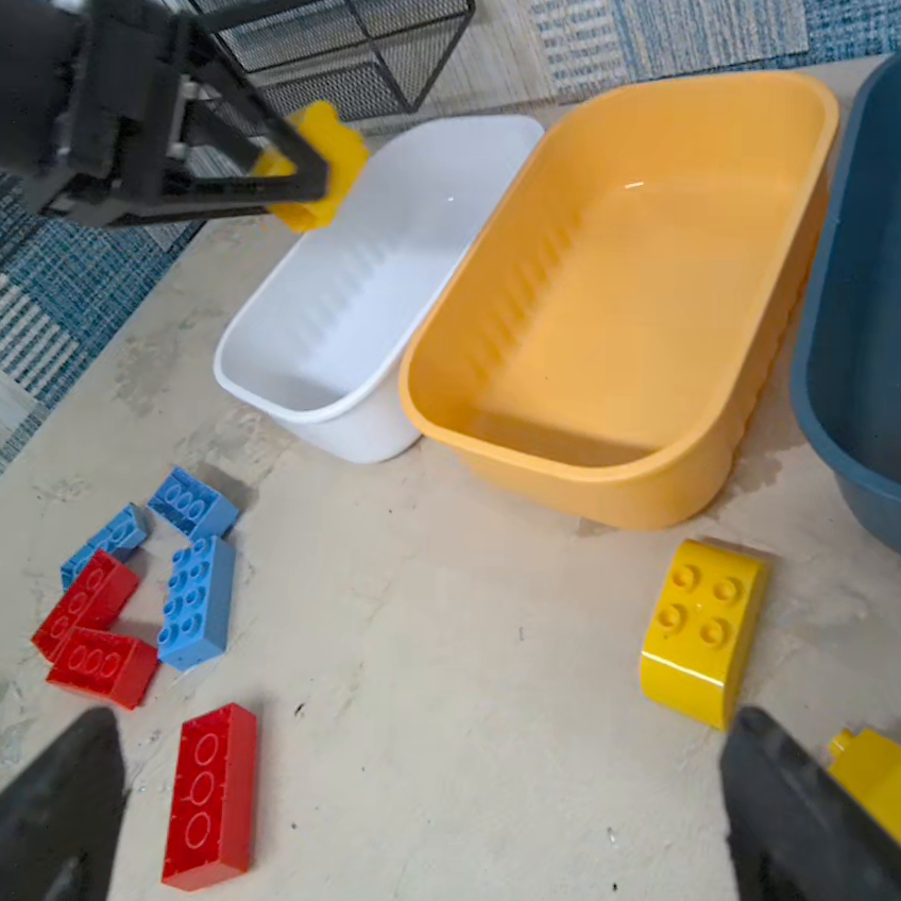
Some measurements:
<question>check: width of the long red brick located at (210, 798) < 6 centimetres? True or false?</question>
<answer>True</answer>
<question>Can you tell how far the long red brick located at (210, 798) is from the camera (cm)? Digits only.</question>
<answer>32.4</answer>
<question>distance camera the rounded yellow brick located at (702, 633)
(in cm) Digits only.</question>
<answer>26.6</answer>
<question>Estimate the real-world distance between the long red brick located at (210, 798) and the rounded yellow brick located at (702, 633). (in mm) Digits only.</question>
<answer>227</answer>
